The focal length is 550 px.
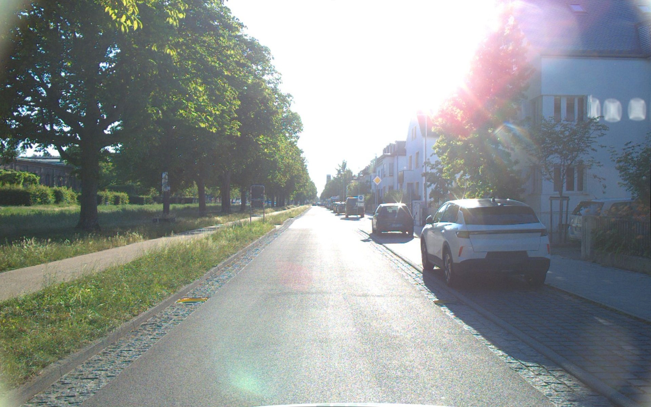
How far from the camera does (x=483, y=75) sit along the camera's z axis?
21990mm

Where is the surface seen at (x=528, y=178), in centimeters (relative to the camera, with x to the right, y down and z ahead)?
(841, -89, 2324)

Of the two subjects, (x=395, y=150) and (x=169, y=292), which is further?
(x=395, y=150)

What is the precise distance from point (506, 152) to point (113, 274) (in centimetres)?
1971

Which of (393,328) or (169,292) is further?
(169,292)

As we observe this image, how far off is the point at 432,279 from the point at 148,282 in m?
5.81

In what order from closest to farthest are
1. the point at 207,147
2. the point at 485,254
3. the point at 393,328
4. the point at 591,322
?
the point at 393,328 → the point at 591,322 → the point at 485,254 → the point at 207,147

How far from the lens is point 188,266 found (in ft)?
37.0

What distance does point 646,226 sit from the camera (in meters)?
12.1

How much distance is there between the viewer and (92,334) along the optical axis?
242 inches

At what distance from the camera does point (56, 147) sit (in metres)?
20.9

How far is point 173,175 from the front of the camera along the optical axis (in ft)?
117

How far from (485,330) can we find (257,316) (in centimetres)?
305

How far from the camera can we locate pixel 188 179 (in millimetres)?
34449

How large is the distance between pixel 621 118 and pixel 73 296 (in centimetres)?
2349

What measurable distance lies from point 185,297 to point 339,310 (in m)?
2.93

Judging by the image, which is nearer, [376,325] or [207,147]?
[376,325]

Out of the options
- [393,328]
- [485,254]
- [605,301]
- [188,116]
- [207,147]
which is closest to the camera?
[393,328]

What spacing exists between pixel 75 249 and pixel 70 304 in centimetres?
711

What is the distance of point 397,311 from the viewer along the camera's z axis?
8139 mm

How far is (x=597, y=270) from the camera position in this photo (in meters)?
12.2

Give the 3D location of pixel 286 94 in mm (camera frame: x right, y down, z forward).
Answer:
(-3887, -8880, 48180)

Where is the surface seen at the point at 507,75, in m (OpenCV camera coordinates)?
(8.02, -5.41, 24.90)
